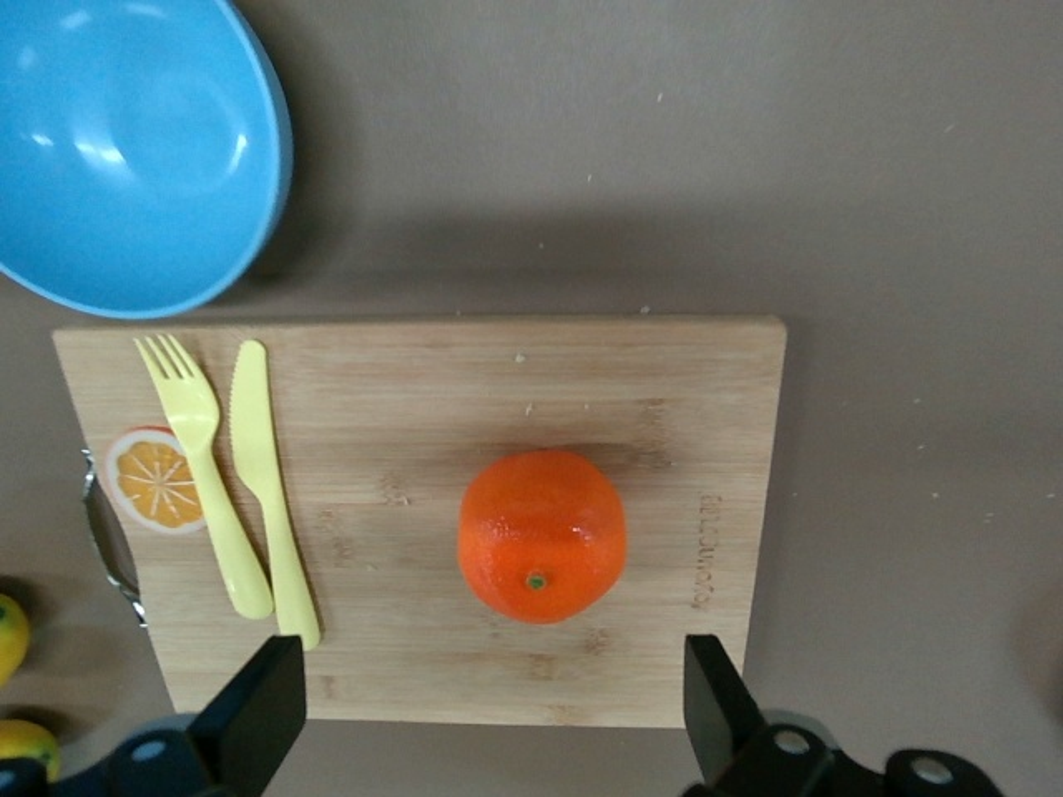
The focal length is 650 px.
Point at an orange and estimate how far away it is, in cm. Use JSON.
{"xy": [543, 537], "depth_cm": 25.4}
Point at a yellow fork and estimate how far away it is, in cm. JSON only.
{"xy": [200, 464], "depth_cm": 30.2}
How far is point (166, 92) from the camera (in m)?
0.251
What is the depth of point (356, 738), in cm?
39.5
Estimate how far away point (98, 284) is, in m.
0.250
